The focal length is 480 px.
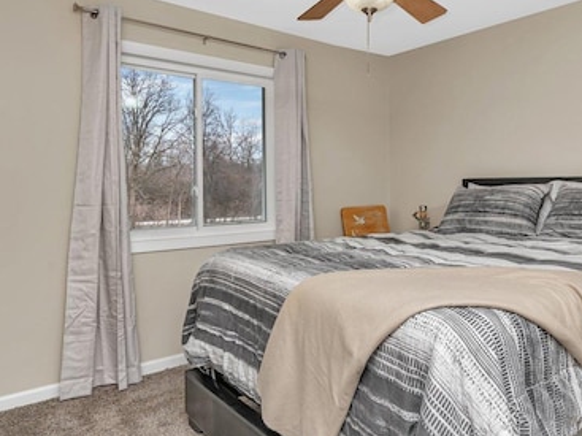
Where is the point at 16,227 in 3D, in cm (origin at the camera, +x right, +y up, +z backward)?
(-149, -4, -293)

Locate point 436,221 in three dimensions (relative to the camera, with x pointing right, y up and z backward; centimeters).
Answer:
(130, -3, -408)

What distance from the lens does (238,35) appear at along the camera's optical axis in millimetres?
3575

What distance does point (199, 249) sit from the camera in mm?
3543

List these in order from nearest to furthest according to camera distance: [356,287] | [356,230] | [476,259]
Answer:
[356,287]
[476,259]
[356,230]

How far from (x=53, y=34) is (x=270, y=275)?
2.08 m

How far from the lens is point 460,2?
301 cm

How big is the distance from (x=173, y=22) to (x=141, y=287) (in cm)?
178

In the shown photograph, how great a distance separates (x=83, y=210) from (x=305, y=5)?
1914 millimetres

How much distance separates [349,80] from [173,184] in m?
1.81

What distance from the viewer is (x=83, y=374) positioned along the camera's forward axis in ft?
9.99

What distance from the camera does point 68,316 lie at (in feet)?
9.94

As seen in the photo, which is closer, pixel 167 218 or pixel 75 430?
pixel 75 430

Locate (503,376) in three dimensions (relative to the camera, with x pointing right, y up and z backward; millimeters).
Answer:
(527, -391, -1137)

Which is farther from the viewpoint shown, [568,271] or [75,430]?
[75,430]

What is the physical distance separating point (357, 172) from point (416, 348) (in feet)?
10.5

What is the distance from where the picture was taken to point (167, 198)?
3.51m

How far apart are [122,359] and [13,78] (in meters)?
1.72

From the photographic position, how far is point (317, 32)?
12.4 feet

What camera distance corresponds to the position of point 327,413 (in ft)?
4.67

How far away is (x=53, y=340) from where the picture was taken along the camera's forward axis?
306 centimetres

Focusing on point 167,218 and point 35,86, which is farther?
point 167,218

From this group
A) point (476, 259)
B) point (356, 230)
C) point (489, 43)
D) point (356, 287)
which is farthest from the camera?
point (356, 230)
